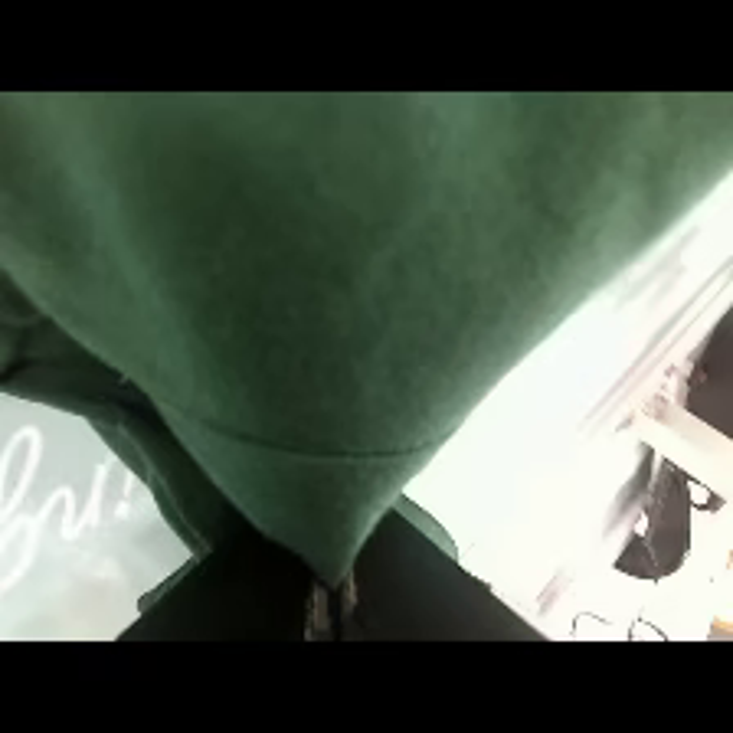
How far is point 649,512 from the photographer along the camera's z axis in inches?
21.89

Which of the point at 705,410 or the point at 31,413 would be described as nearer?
the point at 31,413

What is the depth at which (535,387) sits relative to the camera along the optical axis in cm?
38.0

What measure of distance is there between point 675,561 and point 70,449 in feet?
1.52

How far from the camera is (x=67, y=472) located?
0.631ft

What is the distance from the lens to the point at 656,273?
17.69 inches

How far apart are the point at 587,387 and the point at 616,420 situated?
4.8 centimetres

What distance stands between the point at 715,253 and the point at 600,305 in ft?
0.53

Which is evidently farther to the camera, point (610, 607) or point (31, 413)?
point (610, 607)

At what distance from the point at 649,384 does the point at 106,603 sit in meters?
0.37

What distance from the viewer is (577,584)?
53.7cm

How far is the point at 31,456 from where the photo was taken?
0.18 meters

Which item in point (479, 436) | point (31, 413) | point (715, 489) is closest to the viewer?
point (31, 413)

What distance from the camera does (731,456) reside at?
0.44 meters

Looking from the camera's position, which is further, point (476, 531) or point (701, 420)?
point (701, 420)

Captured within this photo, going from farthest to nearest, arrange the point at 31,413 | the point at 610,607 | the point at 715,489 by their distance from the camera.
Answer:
1. the point at 610,607
2. the point at 715,489
3. the point at 31,413

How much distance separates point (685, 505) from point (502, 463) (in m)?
0.24

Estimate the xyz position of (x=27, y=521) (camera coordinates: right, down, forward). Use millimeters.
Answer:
(-75, 34, 189)

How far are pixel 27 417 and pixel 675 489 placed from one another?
493 millimetres

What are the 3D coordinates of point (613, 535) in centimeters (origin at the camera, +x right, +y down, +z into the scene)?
(19.3, 11.1, 55.8)

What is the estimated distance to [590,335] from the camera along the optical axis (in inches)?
16.15

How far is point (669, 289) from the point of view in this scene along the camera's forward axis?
18.72 inches

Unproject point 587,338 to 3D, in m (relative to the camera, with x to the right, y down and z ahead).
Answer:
(0.128, -0.021, 0.409)
